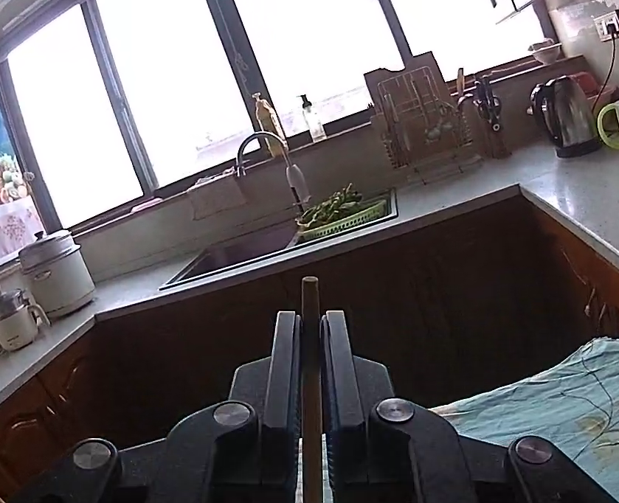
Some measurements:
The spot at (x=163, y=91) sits 1.75 m from the camera.
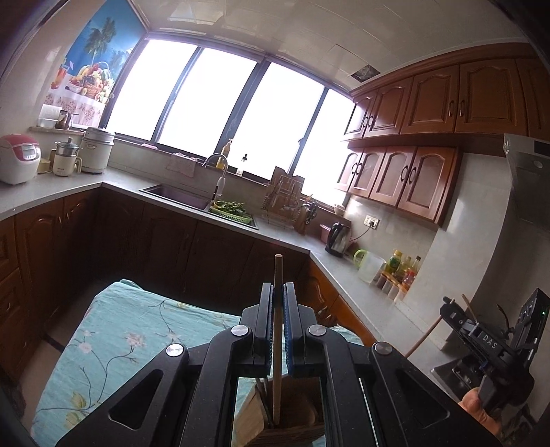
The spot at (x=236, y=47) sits 1.46 m from the camera.
